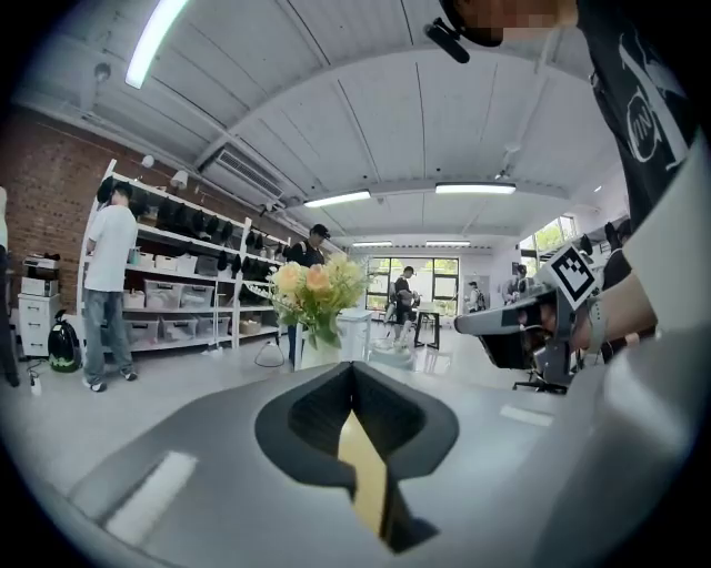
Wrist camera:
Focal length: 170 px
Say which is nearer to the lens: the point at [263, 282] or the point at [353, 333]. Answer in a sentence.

Of the point at [263, 282] and the point at [353, 333], the camera is closer to the point at [353, 333].

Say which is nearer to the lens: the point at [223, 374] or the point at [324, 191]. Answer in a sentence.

Of the point at [223, 374] and the point at [324, 191], the camera is closer to the point at [223, 374].

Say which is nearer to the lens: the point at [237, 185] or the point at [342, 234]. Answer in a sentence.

Of the point at [237, 185] and the point at [342, 234], the camera is closer to the point at [237, 185].

